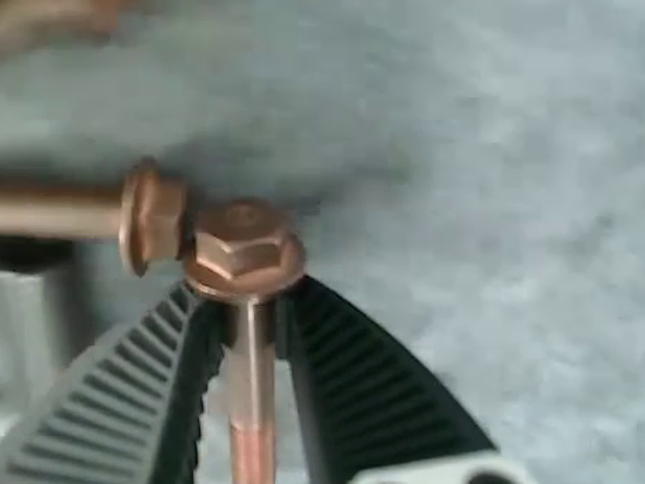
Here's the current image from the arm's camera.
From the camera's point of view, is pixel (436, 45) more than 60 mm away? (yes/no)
Yes.
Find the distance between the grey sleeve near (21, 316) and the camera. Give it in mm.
121 mm.
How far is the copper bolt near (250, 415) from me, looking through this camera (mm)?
130 mm.
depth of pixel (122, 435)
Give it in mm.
87 mm.
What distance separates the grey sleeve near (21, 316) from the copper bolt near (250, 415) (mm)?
49 mm.
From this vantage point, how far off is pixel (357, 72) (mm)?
105 mm.
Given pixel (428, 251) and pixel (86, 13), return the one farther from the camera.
Pixel (428, 251).
